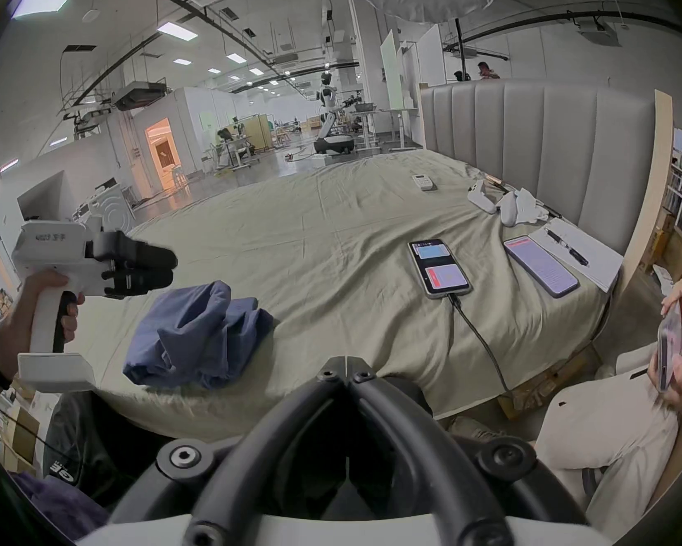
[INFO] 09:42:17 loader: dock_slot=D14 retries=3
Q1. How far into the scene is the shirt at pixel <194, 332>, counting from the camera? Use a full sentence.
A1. The shirt at pixel <194, 332> has a depth from the camera of 25.5cm.

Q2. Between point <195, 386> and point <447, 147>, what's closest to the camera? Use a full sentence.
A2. Depth-wise, of point <195, 386> and point <447, 147>, the nearer is point <195, 386>.

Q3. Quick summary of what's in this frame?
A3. A bed with a pale green sheet and a grey padded headboard in a large workshop-like room, with a crumpled blue cloth, phones and paper on it, a hand holding a white gripper device on the left, and a person sitting on the right.

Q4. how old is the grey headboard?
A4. Can't tell its age from a photo.

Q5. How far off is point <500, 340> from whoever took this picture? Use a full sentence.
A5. The distance from the camera to point <500, 340> comes out to 25.2cm.

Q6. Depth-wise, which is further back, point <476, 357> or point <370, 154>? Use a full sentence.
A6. Comparing how far point <476, 357> and point <370, 154> are from the camera, the farther is point <370, 154>.

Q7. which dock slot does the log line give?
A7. The dock slot is D14.

